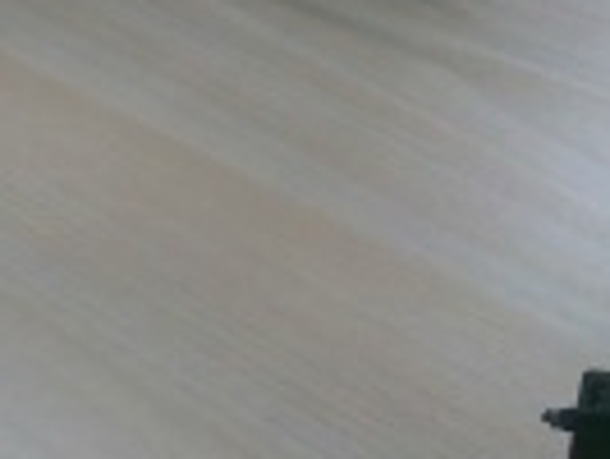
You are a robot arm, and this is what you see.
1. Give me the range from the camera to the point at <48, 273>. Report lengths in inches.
Its depth is about 7.3 inches.
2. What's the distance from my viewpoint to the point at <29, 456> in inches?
I'd say 6.1 inches.
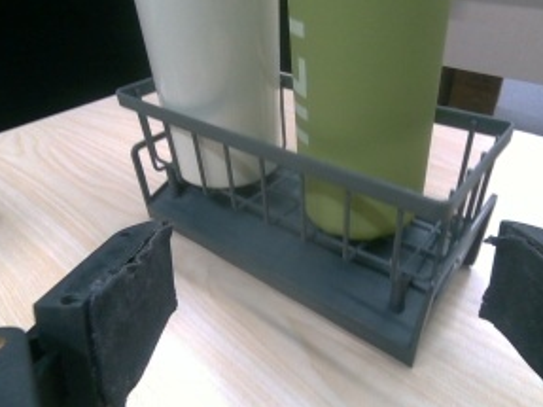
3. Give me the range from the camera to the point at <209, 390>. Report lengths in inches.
Its depth is about 8.3 inches.
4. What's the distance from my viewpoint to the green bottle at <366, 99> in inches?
I'd say 6.7 inches.
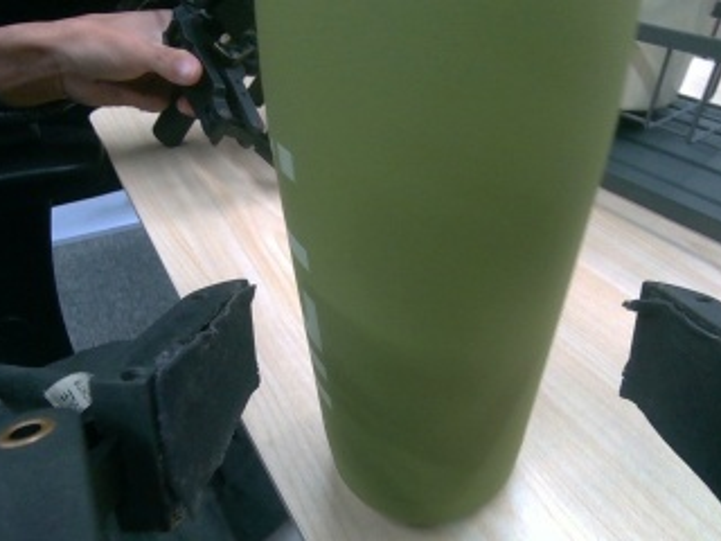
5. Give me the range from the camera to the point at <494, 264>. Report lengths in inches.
Its depth is about 3.8 inches.
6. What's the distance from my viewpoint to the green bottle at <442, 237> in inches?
I'd say 3.4 inches.
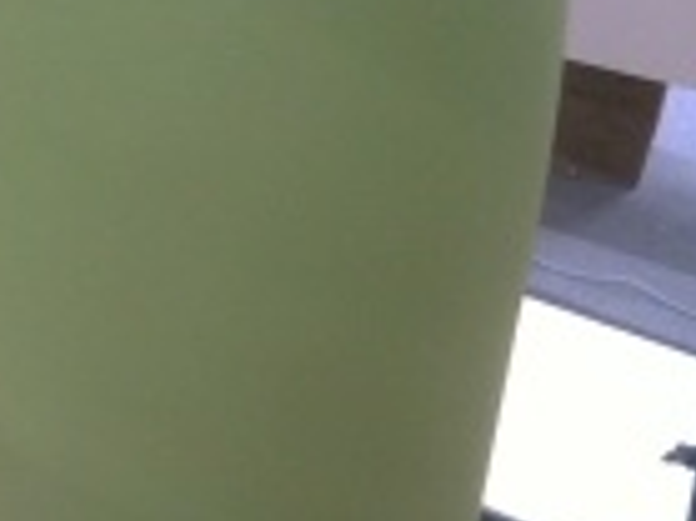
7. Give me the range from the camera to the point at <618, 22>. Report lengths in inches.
Its depth is about 63.9 inches.
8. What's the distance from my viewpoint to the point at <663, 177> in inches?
I'd say 87.6 inches.
